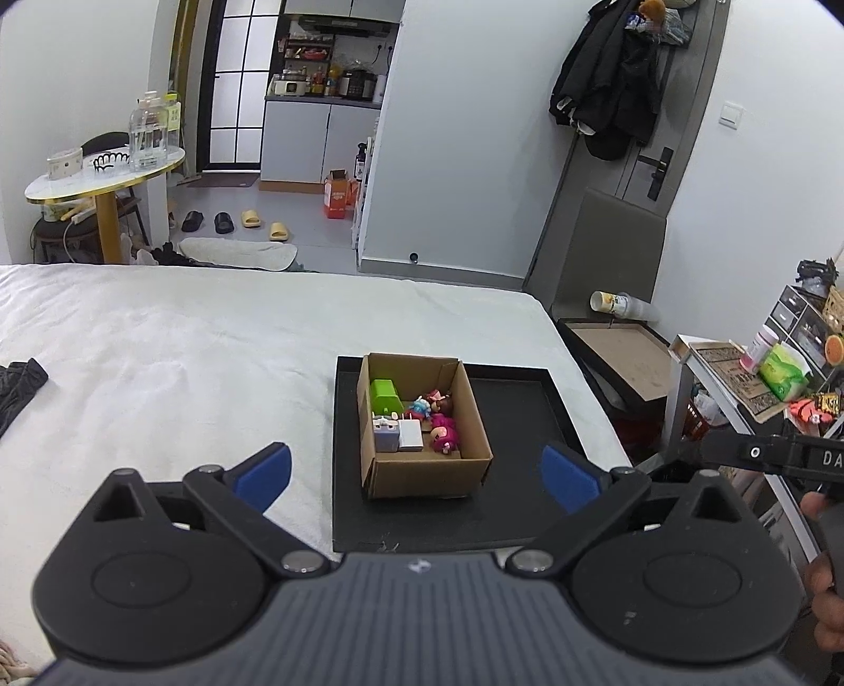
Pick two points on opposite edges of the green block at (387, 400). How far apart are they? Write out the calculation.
Real size ≈ 5.5 cm
Endpoints: (387, 379), (387, 415)
Size in pixels = 415 - 379 = 36 px
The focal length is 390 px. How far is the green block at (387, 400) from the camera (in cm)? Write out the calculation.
Depth = focal length · real size / size in pixels = 390 · 5.5 / 36 = 59.6 cm
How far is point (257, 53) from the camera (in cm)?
222.3
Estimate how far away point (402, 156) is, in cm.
159.3
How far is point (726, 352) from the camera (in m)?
0.568
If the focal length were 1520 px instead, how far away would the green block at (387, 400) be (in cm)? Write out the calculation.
Depth = focal length · real size / size in pixels = 1520 · 5.5 / 36 = 232.2 cm
